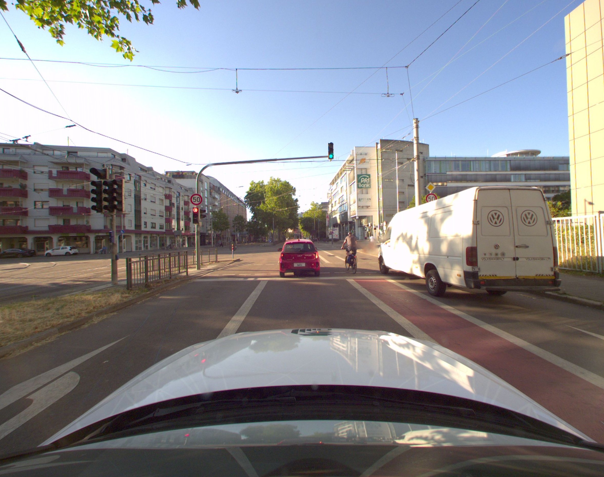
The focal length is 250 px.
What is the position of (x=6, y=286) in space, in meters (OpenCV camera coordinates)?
(-11.75, 1.88, 10.25)

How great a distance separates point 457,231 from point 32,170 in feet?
190

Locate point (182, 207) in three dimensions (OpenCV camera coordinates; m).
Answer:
(-32.36, -8.30, 67.93)

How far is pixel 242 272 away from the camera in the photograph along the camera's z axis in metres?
11.6

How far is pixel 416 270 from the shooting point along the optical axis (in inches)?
288

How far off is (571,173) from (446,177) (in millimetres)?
42145

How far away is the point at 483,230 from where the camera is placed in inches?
194

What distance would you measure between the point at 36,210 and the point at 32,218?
1.28 m

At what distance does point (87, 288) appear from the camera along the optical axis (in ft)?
28.0

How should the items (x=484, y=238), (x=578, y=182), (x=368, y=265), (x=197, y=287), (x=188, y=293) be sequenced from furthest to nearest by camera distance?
(x=578, y=182) → (x=368, y=265) → (x=197, y=287) → (x=188, y=293) → (x=484, y=238)

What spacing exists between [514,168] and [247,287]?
82.4 metres

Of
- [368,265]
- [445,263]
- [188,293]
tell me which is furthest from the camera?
[368,265]

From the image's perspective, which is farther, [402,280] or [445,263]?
[402,280]

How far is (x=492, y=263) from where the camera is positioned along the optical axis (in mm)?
4848

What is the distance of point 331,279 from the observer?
29.7 feet

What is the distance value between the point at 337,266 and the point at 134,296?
8674 mm

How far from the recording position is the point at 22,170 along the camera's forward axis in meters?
38.7

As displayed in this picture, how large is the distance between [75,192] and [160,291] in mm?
45140

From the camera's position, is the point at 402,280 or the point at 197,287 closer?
the point at 197,287

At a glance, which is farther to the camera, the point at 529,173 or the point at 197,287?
the point at 529,173

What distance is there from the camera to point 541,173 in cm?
6366

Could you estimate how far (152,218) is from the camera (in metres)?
53.3

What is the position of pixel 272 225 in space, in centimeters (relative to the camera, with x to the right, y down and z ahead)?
(-723, -310, 6192)
